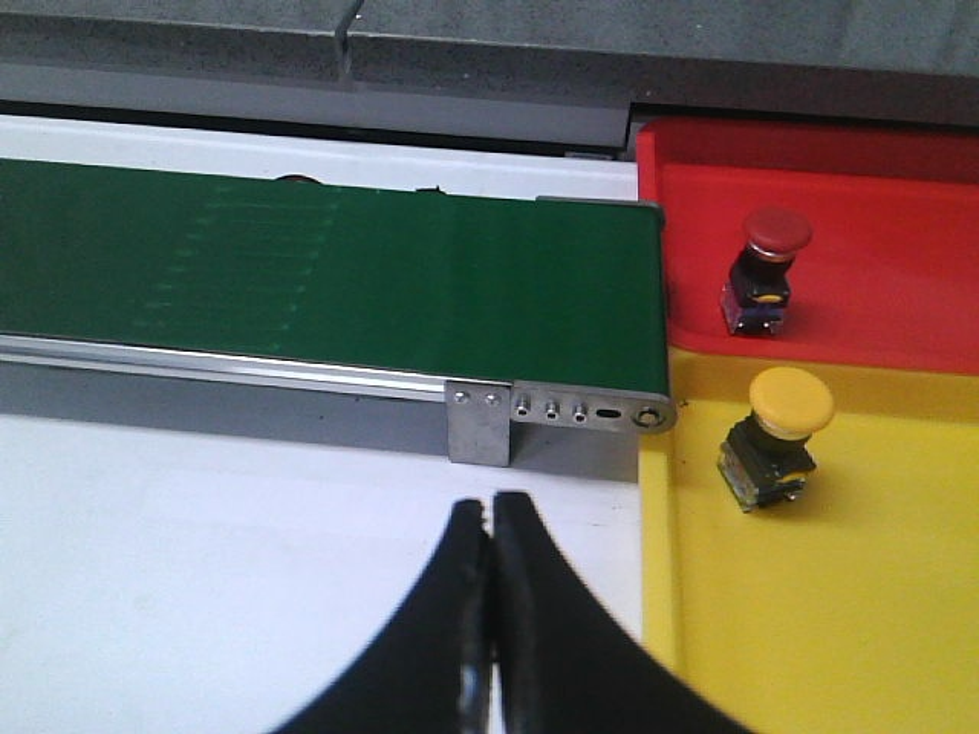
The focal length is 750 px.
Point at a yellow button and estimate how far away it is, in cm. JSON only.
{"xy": [790, 398], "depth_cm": 35.0}
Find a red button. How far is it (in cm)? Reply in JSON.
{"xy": [780, 230], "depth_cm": 43.1}
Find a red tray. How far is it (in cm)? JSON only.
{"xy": [884, 279], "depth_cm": 51.5}
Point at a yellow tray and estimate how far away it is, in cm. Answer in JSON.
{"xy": [820, 612], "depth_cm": 35.8}
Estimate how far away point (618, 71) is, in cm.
55.3
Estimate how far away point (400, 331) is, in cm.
39.1
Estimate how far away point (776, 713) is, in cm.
32.8
